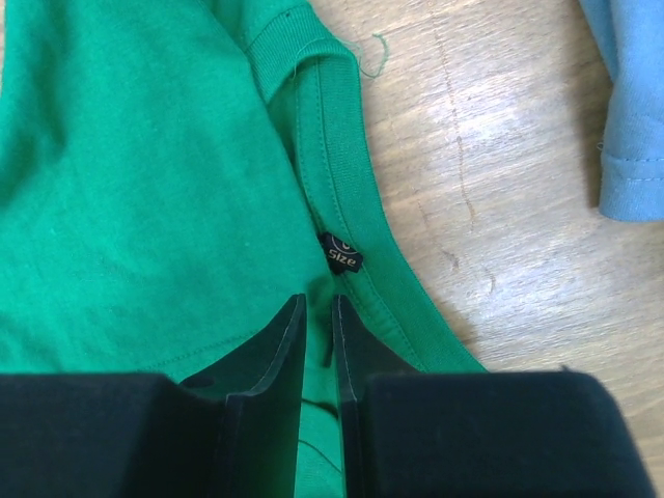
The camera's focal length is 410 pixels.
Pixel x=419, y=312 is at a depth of fifteen centimetres.
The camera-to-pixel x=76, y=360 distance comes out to eighteen centimetres.
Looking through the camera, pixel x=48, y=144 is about fifteen centimetres away.
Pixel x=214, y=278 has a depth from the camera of sixteen centimetres.
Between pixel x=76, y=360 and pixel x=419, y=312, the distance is fifteen centimetres.
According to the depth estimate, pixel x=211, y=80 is fourteen centimetres from the camera.
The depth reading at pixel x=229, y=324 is sixteen centimetres.
